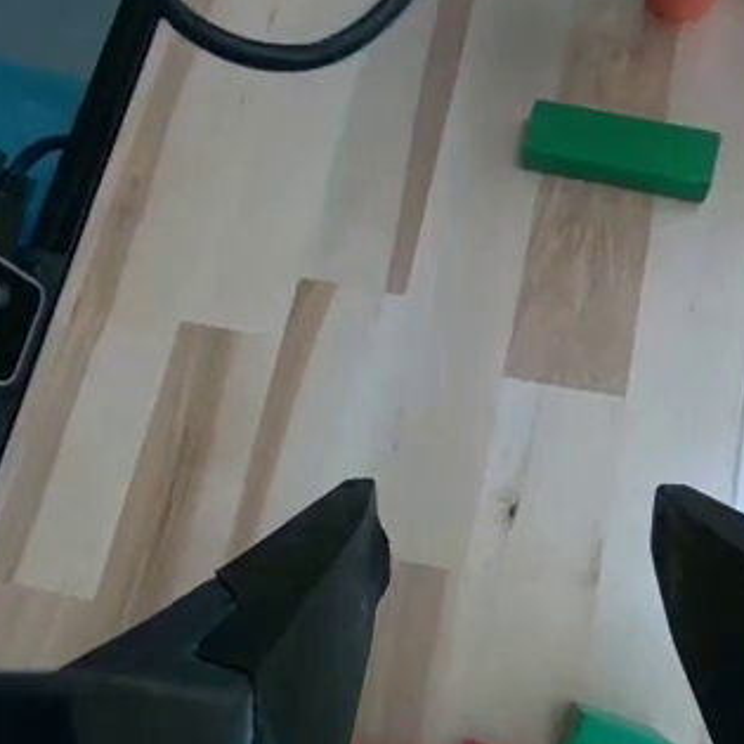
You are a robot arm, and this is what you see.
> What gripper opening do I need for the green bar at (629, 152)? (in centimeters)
Around 3 cm.
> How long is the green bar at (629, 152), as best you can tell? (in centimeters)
Around 7 cm.
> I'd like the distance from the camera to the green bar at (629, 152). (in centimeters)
Around 30 cm.
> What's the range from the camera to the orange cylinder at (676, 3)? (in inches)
Around 12 in.
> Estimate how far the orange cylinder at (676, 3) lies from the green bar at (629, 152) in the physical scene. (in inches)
Around 3 in.
